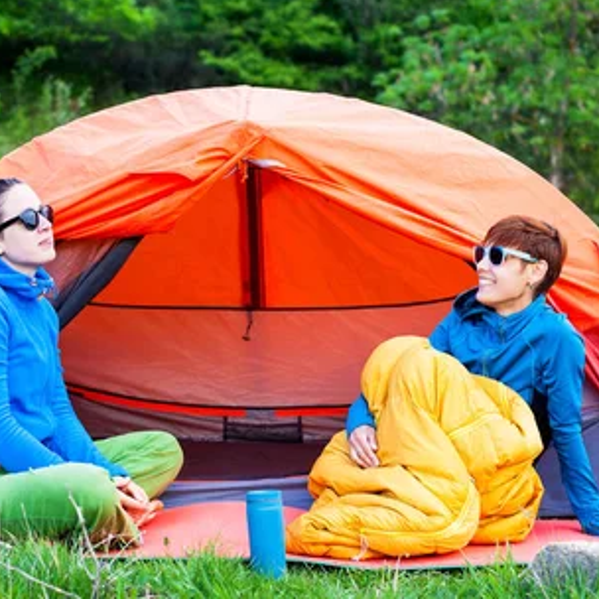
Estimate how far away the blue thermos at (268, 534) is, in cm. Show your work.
Edge pixels: (263, 490), (269, 577)
Actual span parallel to the image plane ≈ 22.4 cm
Span in pixels = sqrt((269 - 263)^2 + (577 - 490)^2) = 87 px
Focal length ≈ 1300 px
Distance = focal length * actual span / span in pixels = 1300 * 22.4 / 87 = 334.7 cm
